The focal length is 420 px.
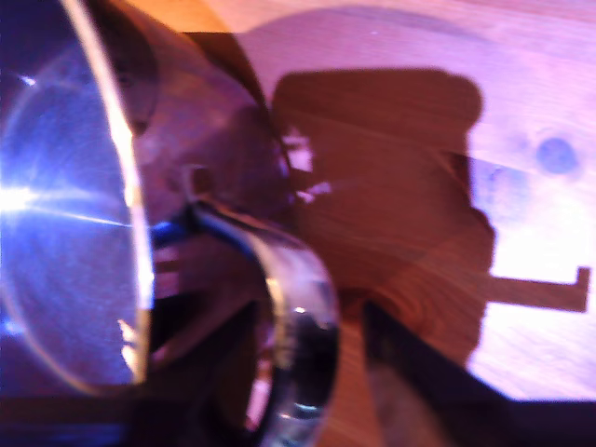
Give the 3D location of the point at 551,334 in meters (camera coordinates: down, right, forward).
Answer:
(0.046, 0.101, 0.174)

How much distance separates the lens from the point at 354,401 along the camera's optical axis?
20.3cm

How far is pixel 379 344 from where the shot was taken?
0.108 metres

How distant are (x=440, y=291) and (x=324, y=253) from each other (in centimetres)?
5.4

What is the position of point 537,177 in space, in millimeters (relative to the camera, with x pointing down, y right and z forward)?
(-18, 94, 171)

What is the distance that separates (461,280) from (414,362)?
0.336ft

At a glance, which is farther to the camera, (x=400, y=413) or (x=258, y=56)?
(x=258, y=56)

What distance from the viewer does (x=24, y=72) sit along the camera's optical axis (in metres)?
0.240

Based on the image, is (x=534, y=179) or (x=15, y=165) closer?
(x=534, y=179)

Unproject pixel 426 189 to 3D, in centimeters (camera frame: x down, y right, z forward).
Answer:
(-1.5, 5.4, 18.5)

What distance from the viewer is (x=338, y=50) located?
193mm

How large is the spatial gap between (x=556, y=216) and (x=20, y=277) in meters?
0.295

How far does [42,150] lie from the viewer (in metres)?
0.254

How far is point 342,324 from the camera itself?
0.665ft

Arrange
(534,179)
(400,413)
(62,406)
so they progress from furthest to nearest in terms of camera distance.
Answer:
(534,179) > (400,413) > (62,406)

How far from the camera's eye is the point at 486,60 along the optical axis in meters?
0.174

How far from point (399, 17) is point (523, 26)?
0.049 m

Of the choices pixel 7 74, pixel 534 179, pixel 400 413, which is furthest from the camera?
pixel 7 74

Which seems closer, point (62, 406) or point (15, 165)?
point (62, 406)

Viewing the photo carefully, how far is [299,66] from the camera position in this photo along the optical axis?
199mm

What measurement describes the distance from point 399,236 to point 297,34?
0.105 m

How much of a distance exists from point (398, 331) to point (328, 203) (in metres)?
0.100

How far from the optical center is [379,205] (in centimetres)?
19.2
